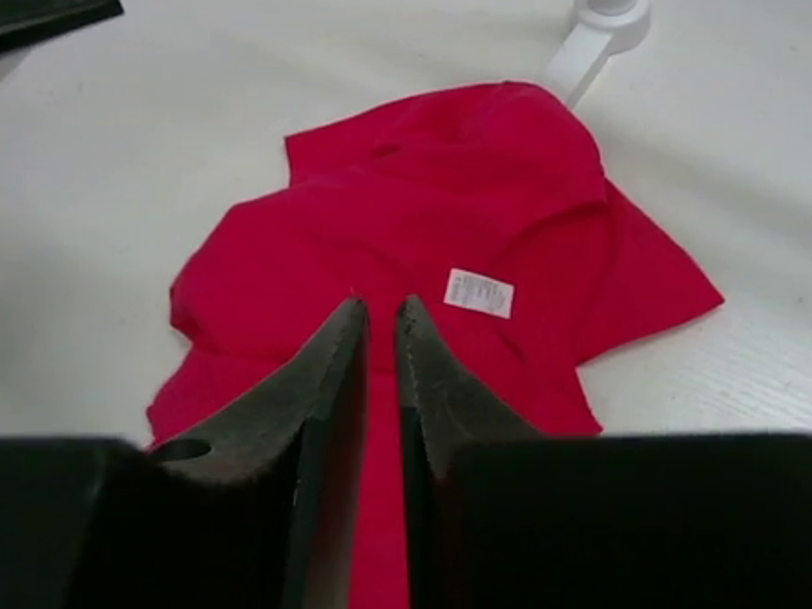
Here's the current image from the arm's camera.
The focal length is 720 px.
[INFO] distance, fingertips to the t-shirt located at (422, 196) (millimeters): 317
